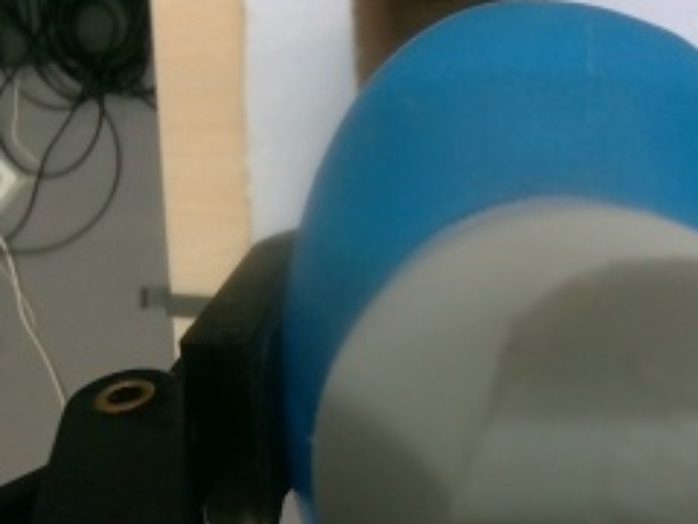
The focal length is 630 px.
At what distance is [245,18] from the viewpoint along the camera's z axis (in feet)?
1.70

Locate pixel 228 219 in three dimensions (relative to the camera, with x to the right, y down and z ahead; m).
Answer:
(-0.101, -0.037, 0.556)

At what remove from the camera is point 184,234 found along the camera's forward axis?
56.8 centimetres

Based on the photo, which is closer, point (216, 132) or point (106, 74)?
point (216, 132)

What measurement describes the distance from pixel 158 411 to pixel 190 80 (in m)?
0.51

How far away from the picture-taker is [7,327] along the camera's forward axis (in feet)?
4.73

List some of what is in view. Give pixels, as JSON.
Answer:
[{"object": "bottle", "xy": [542, 144]}]

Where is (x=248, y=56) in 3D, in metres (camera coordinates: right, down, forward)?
(-0.081, -0.168, 0.522)

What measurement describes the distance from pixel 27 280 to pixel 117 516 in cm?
150.3

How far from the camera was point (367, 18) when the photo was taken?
366 millimetres

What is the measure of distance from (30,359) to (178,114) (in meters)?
1.08

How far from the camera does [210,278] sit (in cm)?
56.7

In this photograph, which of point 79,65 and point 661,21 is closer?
point 661,21

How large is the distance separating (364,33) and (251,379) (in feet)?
1.05

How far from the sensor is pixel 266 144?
1.730ft

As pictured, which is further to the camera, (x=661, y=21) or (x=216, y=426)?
(x=661, y=21)

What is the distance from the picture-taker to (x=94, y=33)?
1.29 meters

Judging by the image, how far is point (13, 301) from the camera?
143.2cm
